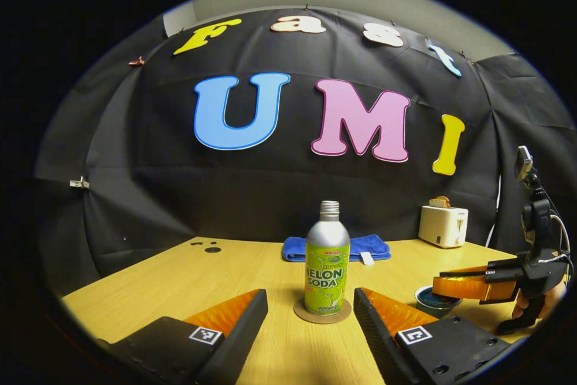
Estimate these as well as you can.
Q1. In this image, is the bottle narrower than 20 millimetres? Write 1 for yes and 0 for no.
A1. 0

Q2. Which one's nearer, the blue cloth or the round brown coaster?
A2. the round brown coaster

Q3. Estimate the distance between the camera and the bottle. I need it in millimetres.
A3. about 225 millimetres

